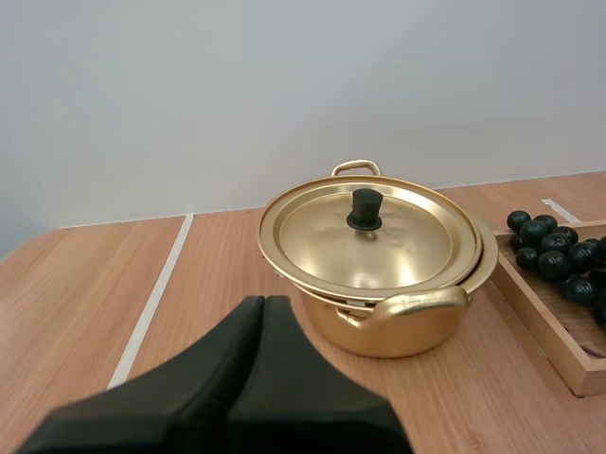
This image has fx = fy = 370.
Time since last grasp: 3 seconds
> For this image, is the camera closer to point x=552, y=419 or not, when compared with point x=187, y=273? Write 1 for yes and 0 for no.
1
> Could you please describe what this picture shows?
A gold-coloured pot with a lid sits on a wooden table beside a wooden tray of dark grapes, with a dark gripper in the foreground.
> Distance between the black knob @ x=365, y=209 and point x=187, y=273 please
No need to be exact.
~8 inches
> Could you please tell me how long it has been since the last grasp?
It has been 3 seconds since the last grasp.
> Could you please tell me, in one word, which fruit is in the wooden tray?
Grapes
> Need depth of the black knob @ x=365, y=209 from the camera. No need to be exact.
~11 inches
